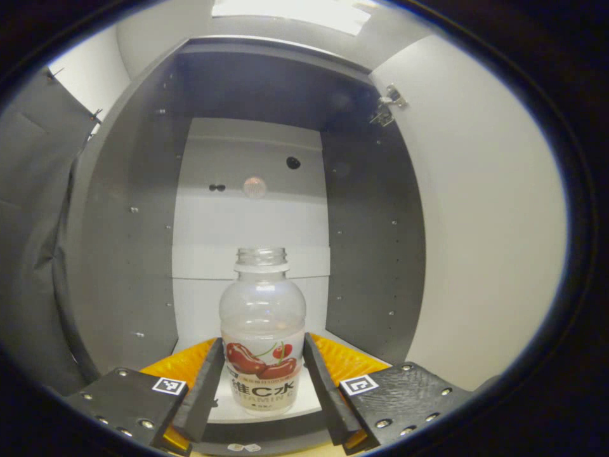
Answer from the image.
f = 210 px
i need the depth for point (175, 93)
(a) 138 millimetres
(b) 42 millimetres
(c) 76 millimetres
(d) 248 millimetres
d
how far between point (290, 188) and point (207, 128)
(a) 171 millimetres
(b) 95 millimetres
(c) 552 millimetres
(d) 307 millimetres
d
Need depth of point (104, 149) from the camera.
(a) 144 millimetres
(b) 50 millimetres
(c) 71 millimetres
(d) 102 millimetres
d
